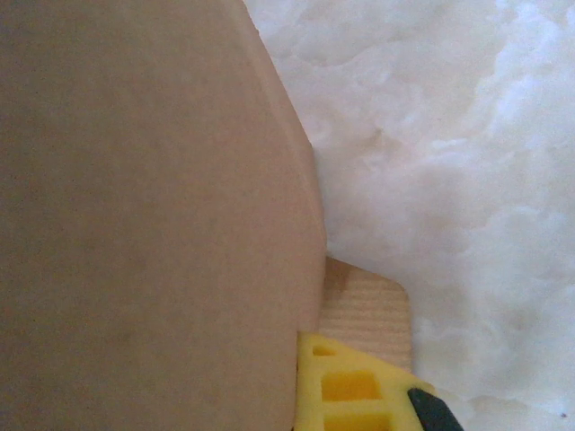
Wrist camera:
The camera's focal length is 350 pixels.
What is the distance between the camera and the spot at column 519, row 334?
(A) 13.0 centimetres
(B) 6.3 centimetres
A
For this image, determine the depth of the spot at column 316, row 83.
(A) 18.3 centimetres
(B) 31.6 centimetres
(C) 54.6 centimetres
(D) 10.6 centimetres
A
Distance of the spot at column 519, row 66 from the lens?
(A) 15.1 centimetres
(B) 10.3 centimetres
A
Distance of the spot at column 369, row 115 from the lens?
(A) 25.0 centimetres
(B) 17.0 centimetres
B
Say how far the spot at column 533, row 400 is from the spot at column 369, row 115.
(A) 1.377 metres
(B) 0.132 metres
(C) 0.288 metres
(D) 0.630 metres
B
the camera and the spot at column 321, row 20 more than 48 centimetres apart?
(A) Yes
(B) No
B
